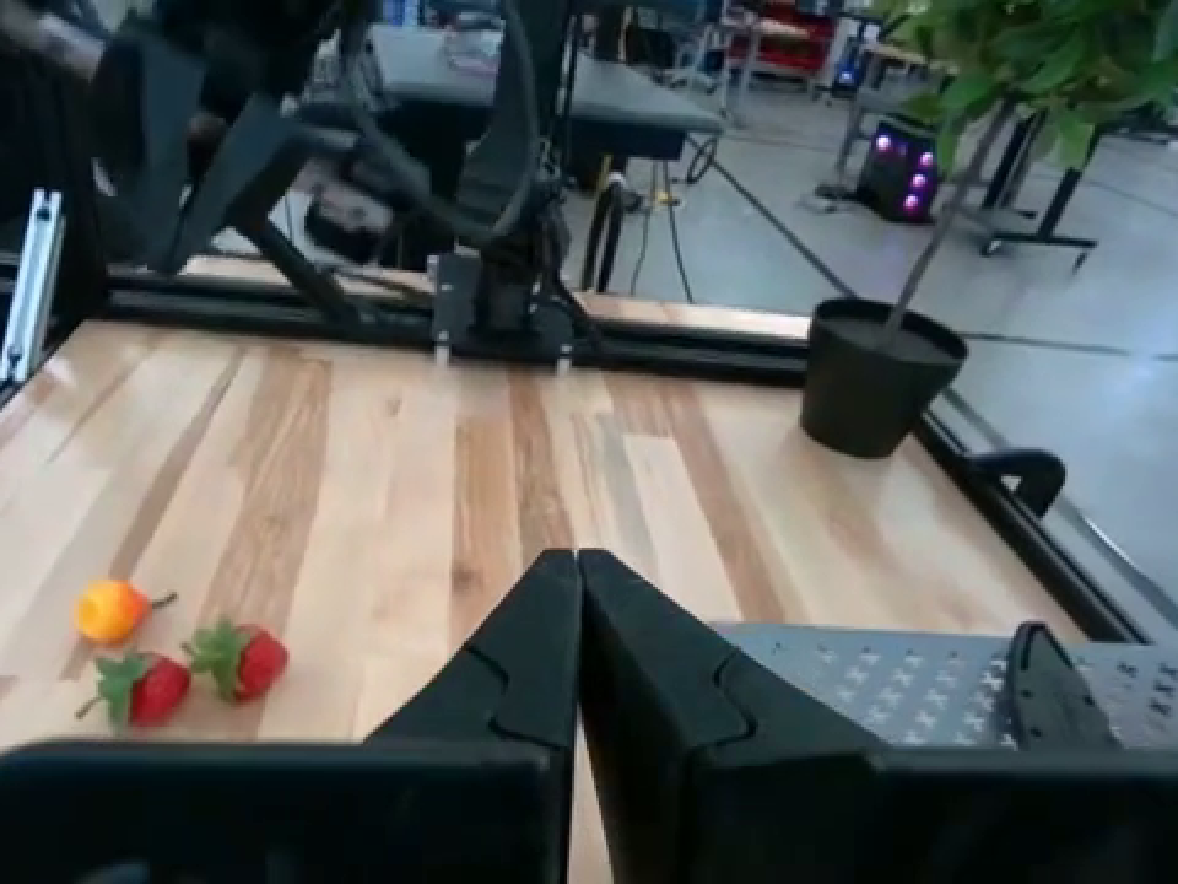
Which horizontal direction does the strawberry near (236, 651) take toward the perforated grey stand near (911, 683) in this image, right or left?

right

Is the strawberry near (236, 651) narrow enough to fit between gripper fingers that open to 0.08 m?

Yes

